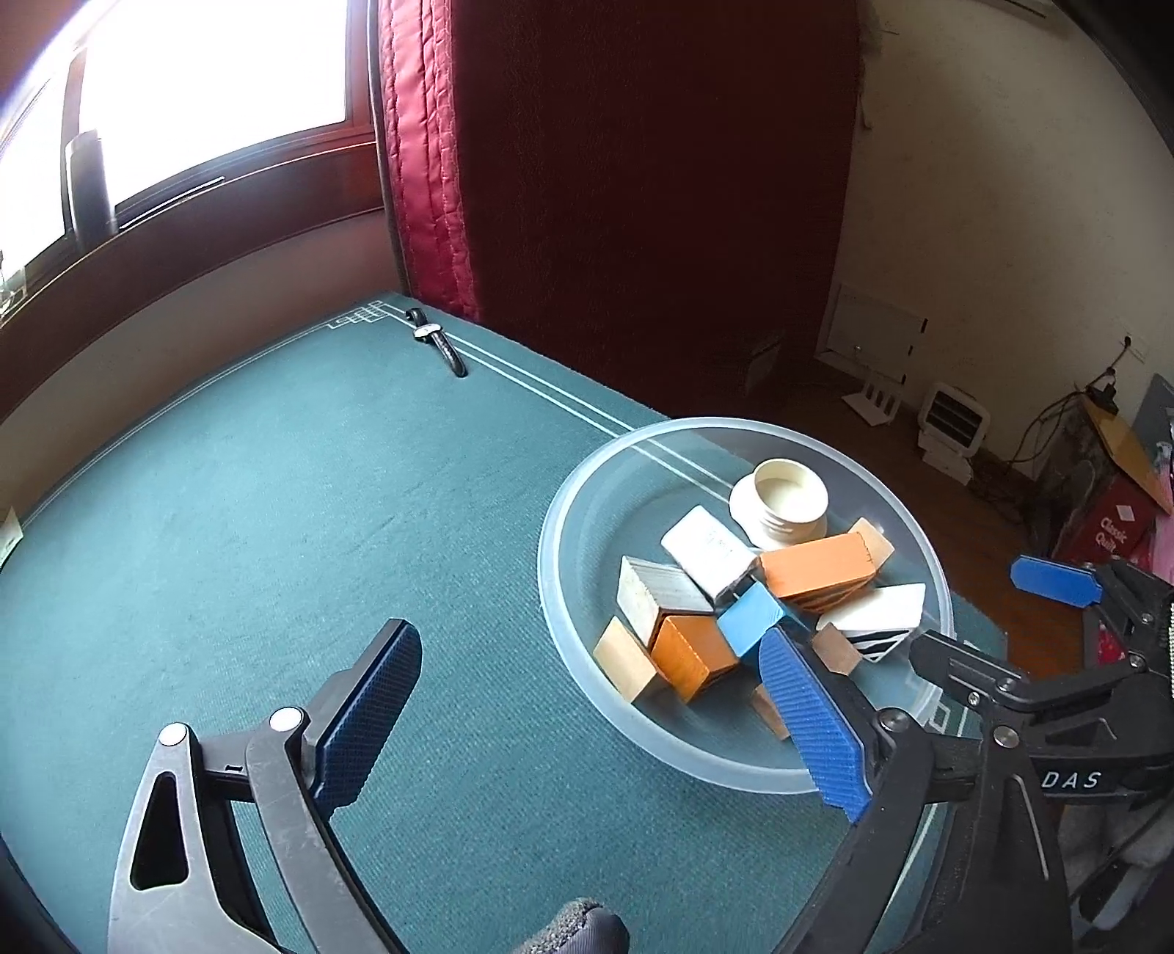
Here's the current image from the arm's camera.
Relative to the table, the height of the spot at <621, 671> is 2.2 cm.
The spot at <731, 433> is 2.7 cm above the table.
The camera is 19.6 cm above the table.
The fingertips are 7.9 cm off the table.
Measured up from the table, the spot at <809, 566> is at 2.8 cm.
